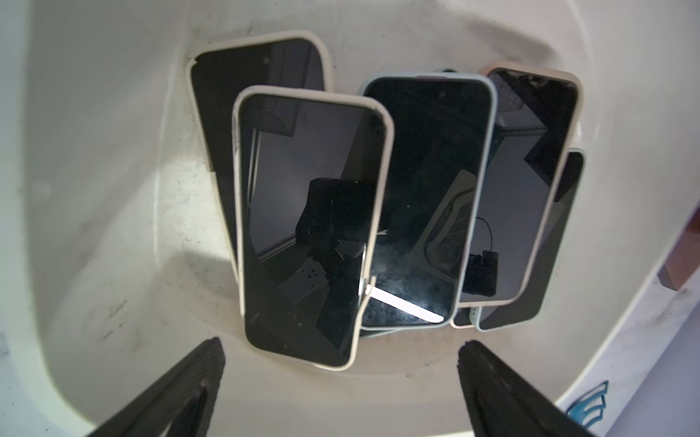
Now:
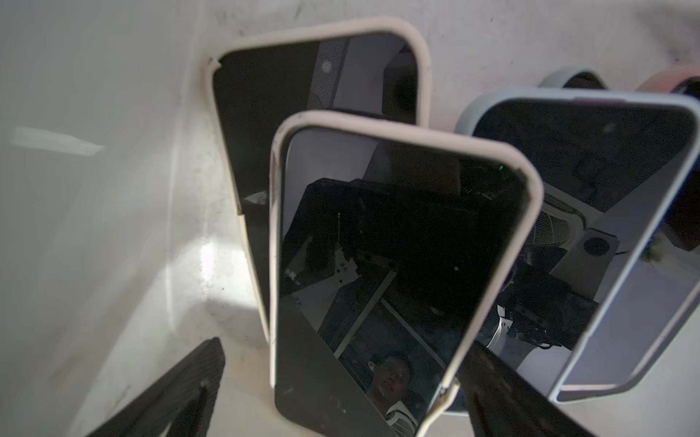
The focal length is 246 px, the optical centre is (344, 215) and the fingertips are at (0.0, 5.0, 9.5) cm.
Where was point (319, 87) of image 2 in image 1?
[263, 74]
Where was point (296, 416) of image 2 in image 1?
[263, 343]
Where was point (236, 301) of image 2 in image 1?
[210, 253]
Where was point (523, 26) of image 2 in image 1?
[404, 41]
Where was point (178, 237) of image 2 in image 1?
[164, 192]
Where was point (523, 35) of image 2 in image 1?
[405, 47]
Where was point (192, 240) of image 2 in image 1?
[174, 197]
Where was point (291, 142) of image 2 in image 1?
[246, 109]
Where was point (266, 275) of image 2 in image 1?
[232, 211]
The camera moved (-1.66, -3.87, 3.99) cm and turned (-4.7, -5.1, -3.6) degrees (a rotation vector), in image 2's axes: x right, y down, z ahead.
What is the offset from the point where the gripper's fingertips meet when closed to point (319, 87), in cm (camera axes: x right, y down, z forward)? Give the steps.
Match in image 1: (263, 74)
Lens distortion: small, but non-square pixels can throw off triangulation
Depth ≈ 7.6 cm
Right of the camera ≈ -0.8 cm
Down from the camera ≈ -3.7 cm
Offset = (right, down, depth) - fingertips = (-0.8, -3.7, 7.6) - (0.0, 5.0, 9.5) = (-0.8, -8.7, -1.9) cm
If I closed now, would that point be between the fingertips? no
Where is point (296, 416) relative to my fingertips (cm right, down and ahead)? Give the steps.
Match in image 1: (263, 343)
Lens distortion: small
With the camera's turn undone = (263, 343) rotated by (4.7, 5.1, 3.6) degrees = (282, 311)
Disparity in y = 311 - 416 = -105 px
Pixels from centre = 311 - 215 = 96 px
Depth = (focal length × move down - pixels from centre × move ahead) / disparity = (246 × (-3.87) - 96 × 3.99) / (-105) = (-952.02 - 383.04) / (-105) = -1335.06 / (-105) = 12.7 cm
Right of the camera ≈ -2.5 cm
Down from the camera ≈ 9.8 cm
Offset = (right, down, depth) - fingertips = (-2.5, 9.8, 12.7) - (0.0, 5.0, 9.5) = (-2.5, 4.8, 3.2) cm
If I closed now, would that point be between the fingertips? no
